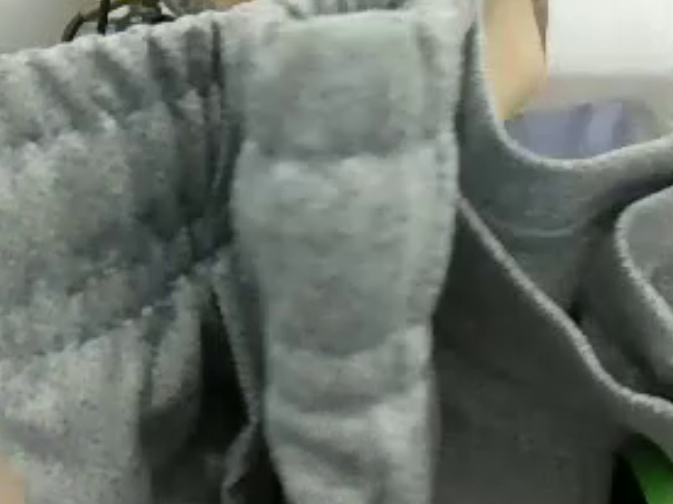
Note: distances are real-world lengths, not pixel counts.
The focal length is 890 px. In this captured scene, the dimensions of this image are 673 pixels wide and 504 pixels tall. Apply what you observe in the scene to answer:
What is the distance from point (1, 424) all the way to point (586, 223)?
0.078 metres

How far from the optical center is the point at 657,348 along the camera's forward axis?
0.358 ft

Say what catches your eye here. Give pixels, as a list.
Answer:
- pants [307,348]

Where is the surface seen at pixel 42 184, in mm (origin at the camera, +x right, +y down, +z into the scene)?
(-29, -6, 84)

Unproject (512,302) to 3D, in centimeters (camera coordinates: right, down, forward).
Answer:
(2.2, 0.6, 11.1)

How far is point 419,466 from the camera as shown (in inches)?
4.05

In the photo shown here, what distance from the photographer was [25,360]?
9.3cm

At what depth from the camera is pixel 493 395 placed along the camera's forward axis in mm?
118

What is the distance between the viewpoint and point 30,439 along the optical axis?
0.093 metres

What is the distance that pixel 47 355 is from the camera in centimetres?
9.5

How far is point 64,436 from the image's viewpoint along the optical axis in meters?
0.095

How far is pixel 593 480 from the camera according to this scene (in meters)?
0.120
